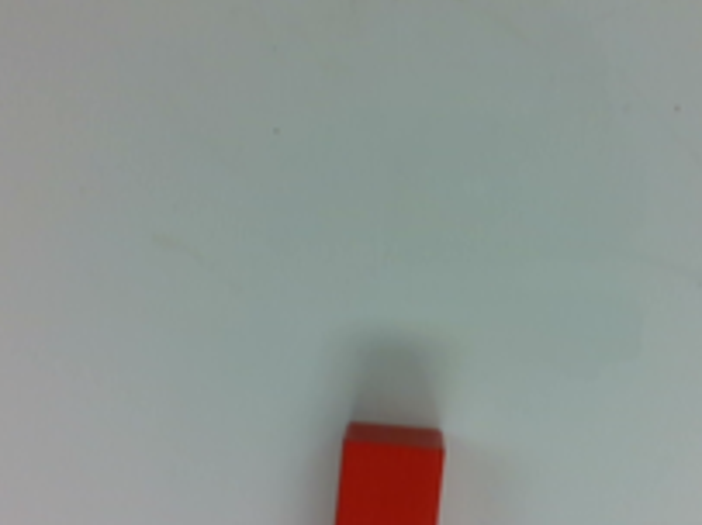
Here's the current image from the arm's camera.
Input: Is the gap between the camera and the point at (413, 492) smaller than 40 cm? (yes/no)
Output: Yes.
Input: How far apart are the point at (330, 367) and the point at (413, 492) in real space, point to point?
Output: 4.9 cm.
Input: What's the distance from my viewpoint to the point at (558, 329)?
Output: 31.5 cm.
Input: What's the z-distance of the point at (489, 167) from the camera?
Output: 31.5 cm.
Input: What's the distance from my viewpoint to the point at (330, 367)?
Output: 31.8 cm.
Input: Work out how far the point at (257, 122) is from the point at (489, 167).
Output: 7.0 cm.
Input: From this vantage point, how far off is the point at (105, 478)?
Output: 32.3 cm.
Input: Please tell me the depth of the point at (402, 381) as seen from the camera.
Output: 31.7 cm.
